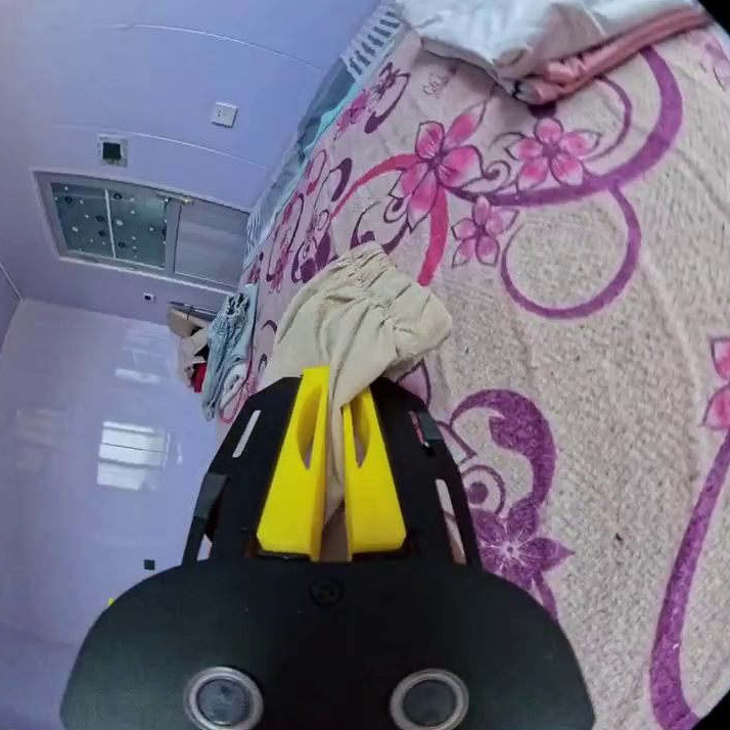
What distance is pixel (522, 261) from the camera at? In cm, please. 16.7
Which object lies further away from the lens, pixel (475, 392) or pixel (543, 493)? pixel (475, 392)
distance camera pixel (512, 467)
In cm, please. 15.6
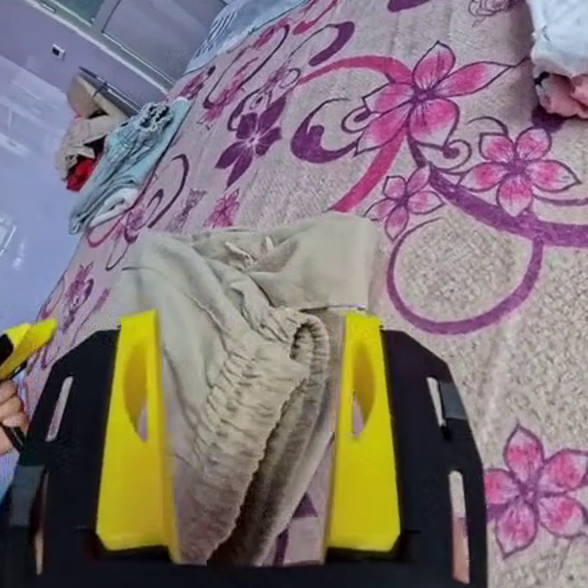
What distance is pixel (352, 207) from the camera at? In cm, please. 30.1
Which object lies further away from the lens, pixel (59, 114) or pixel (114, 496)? pixel (59, 114)
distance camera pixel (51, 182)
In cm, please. 230.1
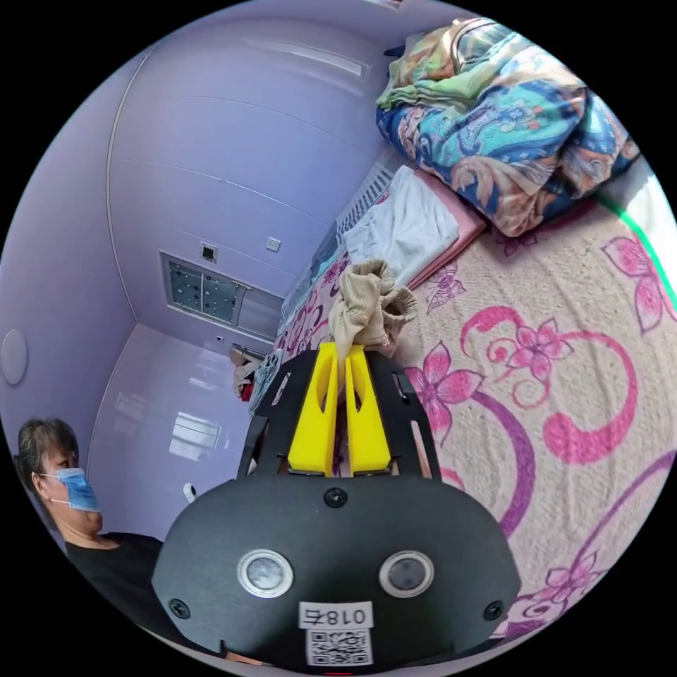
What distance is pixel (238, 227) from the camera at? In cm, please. 123.7
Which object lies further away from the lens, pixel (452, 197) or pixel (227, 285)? pixel (227, 285)
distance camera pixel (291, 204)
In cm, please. 112.1
